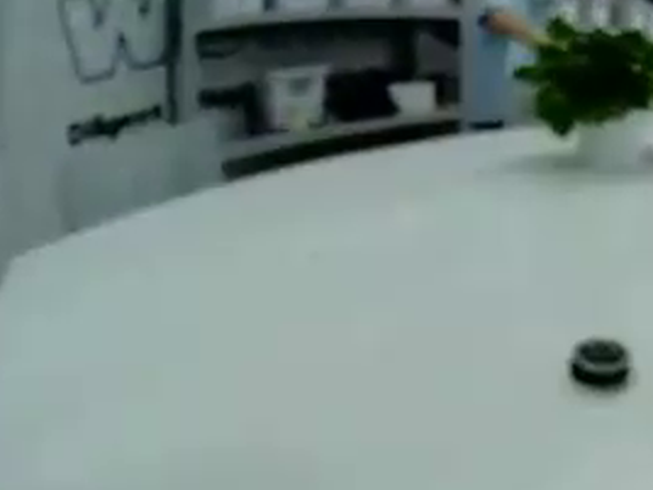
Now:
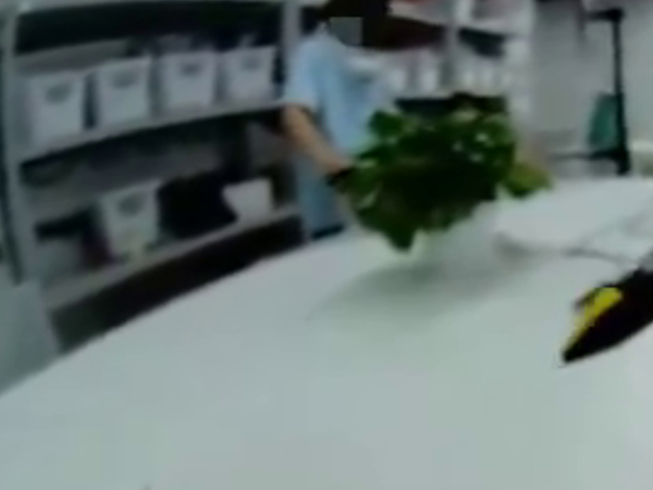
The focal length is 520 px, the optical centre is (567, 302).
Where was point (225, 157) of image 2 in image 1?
[394, 58]
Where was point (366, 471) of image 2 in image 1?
[505, 259]
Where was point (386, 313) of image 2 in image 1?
[537, 181]
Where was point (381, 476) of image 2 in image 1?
[516, 263]
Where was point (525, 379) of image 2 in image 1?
[645, 231]
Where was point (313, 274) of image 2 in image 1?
[474, 152]
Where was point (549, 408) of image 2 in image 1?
out of view
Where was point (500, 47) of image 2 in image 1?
out of view
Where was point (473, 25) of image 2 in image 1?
out of view
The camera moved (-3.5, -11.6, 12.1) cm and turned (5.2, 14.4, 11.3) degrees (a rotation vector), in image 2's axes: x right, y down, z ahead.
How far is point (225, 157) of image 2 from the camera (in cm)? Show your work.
Match in image 1: (394, 58)
Lens distortion: too large to triangulate
Depth ≈ 228.5 cm
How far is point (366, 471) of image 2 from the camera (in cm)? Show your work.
Match in image 1: (505, 259)
Lens distortion: too large to triangulate
Depth ≈ 40.9 cm
